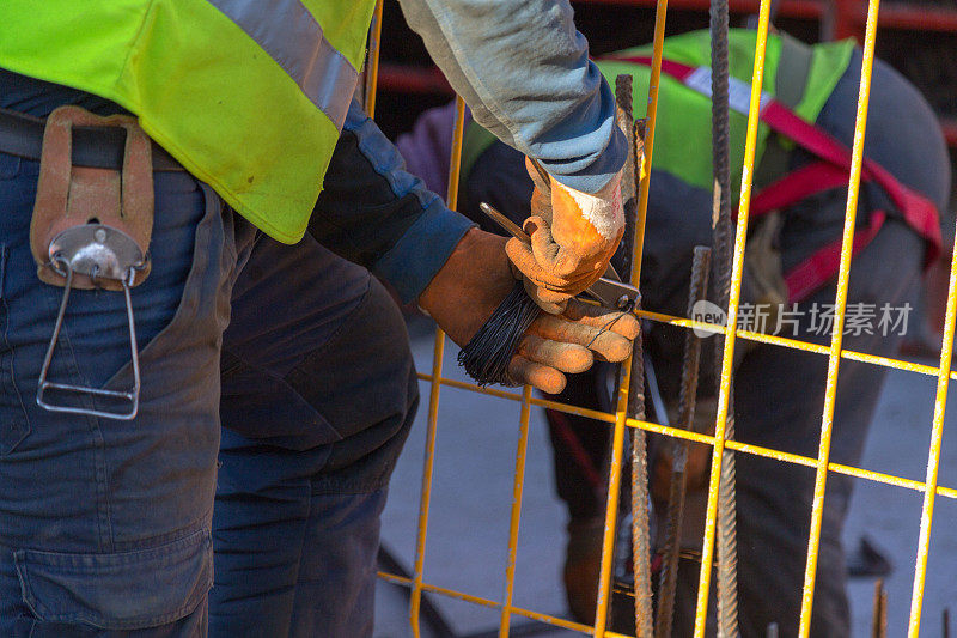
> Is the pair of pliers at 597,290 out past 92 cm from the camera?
yep
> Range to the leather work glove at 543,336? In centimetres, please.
151.5 cm
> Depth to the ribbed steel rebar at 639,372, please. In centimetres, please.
160.6 cm
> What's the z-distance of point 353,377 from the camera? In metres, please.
1.597 m
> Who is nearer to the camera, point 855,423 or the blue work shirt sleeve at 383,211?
the blue work shirt sleeve at 383,211
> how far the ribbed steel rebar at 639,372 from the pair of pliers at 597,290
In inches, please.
5.1 in
